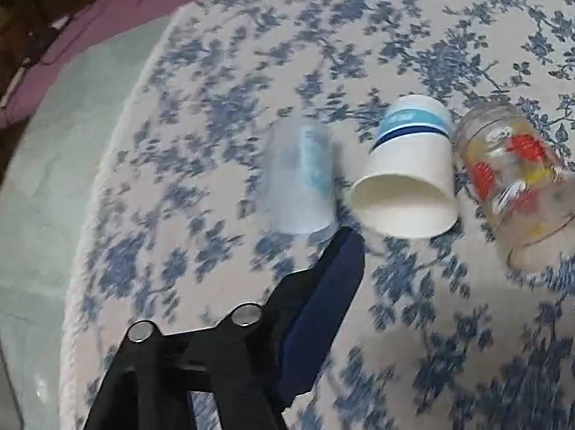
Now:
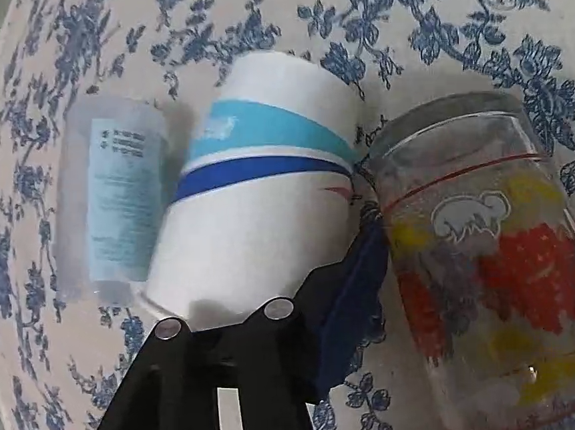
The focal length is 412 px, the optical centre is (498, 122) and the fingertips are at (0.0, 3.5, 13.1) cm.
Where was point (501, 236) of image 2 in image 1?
[511, 136]
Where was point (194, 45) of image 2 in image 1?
[336, 113]
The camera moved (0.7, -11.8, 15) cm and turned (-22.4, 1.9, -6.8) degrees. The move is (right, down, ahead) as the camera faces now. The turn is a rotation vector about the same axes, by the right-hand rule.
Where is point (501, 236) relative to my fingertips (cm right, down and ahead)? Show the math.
Match in image 1: (511, 136)
Lens distortion: small
Without the rotation = (511, 136) rotated by (22.4, -1.9, 6.8) degrees = (506, -30)
Shift in y = -30 - 236 = -266 px
Pixels from centre = -30 - 122 = -152 px
Depth = (focal length * move down - pixels from centre * move ahead) / shift = (412 * (-11.8) - (-152) * 15) / (-266) = (-4861.6 - (-2280)) / (-266) = -2581.6 / (-266) = 9.7 cm
Right of the camera = (x - centre x) * depth / focal length = (501 - 498) * 9.7 / 412 = 0.1 cm
Down from the camera = (y - centre y) * depth / focal length = (236 - 122) * 9.7 / 412 = 2.7 cm
From the fingertips = (right, down, depth) - fingertips = (0.1, 2.7, 9.7) - (0.0, 3.5, 13.1) = (0.1, -0.8, -3.4) cm
If I closed now, would that point be between the fingertips? maybe
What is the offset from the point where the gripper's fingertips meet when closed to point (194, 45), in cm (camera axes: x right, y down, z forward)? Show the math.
Match in image 1: (336, 113)
Lens distortion: too large to triangulate
Depth: about 16.4 cm
Right of the camera: about -15.4 cm
Down from the camera: about -3.9 cm
From the fingertips = (right, down, depth) - fingertips = (-15.4, -3.9, 16.4) - (0.0, 3.5, 13.1) = (-15.4, -7.4, 3.3) cm
If I closed now, would that point be between the fingertips? no
